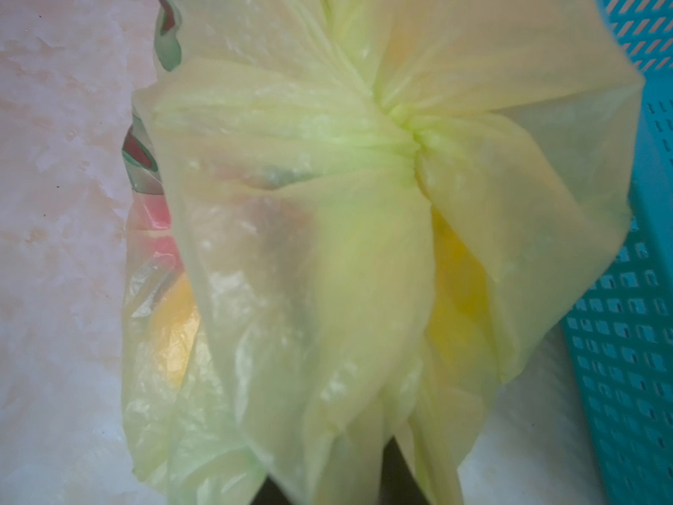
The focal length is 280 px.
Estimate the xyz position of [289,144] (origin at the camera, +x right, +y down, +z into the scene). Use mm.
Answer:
(-11, -24, 67)

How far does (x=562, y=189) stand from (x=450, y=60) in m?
0.046

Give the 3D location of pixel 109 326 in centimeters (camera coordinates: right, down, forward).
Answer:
(-15.6, 4.7, 19.5)

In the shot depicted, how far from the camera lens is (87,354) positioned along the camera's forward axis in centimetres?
19.3

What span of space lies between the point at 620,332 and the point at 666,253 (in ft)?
0.189

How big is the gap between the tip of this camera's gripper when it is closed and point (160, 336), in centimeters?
8.5

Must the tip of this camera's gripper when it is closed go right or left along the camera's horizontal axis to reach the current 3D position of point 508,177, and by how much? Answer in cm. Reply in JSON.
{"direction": "right", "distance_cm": 4.6}

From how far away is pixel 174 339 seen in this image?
0.127m

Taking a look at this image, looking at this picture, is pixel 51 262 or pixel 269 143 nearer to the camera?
pixel 269 143

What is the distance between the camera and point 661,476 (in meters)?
0.126

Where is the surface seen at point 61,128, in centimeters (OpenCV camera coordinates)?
(-21.9, -9.2, 22.1)

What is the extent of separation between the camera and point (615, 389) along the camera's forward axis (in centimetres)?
14.6

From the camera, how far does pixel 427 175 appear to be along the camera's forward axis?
73 millimetres

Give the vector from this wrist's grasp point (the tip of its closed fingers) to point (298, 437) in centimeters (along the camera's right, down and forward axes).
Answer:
(-0.6, -1.3, -4.1)

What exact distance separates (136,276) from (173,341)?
0.129 feet

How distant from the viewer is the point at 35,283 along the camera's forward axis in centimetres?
20.1

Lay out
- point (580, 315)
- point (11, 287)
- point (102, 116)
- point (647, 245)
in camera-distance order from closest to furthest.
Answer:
point (647, 245) → point (580, 315) → point (11, 287) → point (102, 116)

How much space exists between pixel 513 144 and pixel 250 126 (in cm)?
6.5

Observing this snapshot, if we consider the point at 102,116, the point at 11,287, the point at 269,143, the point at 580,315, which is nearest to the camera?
the point at 269,143

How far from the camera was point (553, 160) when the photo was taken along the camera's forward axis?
0.079m

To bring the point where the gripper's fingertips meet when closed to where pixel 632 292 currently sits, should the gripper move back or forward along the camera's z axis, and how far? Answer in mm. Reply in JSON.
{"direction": "forward", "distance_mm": 25}

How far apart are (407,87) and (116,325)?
227 millimetres

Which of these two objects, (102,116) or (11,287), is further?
(102,116)

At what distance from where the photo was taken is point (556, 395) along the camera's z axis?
0.610 feet

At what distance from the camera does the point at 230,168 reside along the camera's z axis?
0.214 feet

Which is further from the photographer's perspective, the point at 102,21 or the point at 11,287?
the point at 102,21
